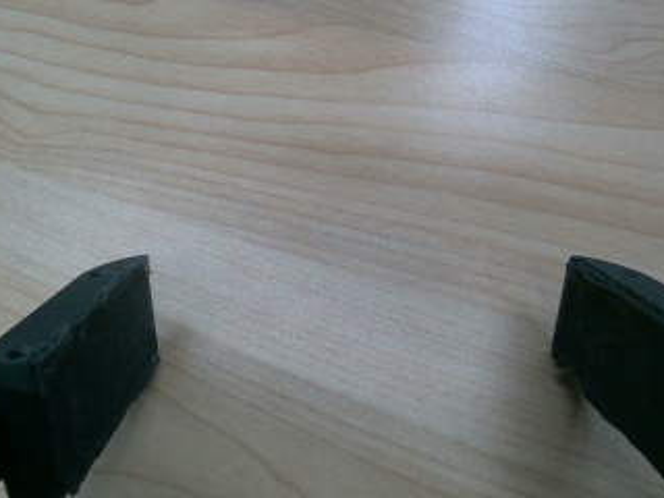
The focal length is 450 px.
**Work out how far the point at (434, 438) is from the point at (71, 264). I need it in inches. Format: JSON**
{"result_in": 4.4}

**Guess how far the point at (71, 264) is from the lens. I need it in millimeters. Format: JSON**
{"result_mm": 130}

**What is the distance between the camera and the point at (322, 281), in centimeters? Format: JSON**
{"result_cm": 12.8}

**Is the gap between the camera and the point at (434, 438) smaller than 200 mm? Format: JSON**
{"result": true}

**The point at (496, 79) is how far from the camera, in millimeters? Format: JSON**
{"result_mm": 165}

